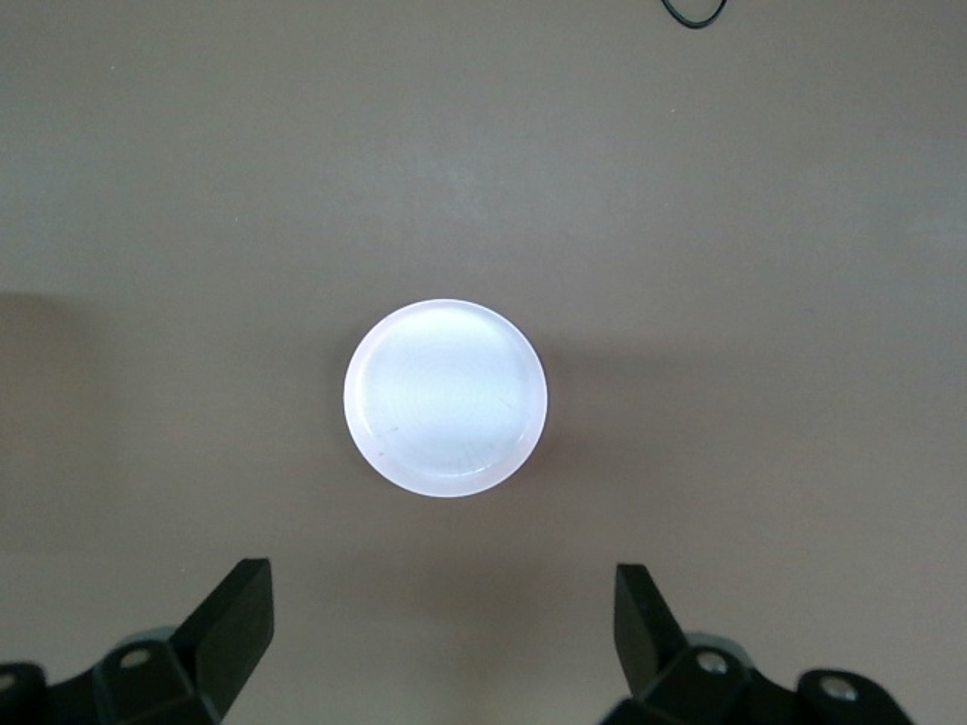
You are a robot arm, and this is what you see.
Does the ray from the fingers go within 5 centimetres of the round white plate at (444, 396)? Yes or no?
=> yes
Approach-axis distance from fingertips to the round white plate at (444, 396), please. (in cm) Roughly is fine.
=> 38 centimetres
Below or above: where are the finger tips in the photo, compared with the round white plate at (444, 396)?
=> below
